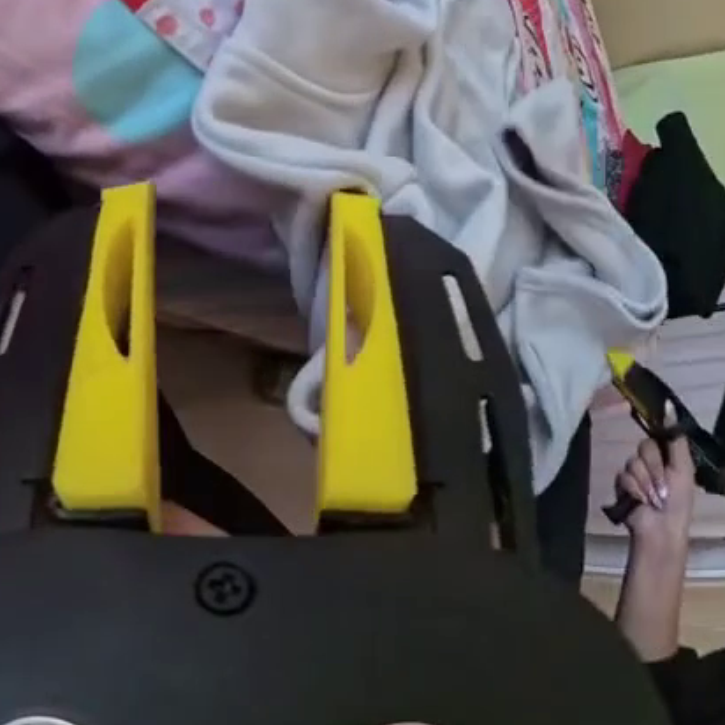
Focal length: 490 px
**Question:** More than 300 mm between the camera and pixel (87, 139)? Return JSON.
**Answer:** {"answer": false}

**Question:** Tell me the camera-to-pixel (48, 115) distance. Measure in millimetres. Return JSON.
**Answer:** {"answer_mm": 156}

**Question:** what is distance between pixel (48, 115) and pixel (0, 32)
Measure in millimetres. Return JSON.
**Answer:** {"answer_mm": 41}

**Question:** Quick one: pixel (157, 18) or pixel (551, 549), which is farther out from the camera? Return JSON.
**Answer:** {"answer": "pixel (551, 549)"}

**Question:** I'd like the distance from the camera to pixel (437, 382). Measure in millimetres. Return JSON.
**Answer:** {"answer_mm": 87}

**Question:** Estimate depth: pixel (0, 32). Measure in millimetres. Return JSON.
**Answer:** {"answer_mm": 121}

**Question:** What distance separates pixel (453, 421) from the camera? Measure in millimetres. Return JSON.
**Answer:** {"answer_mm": 83}

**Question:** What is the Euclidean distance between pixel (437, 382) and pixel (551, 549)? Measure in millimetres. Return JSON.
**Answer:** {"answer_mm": 553}

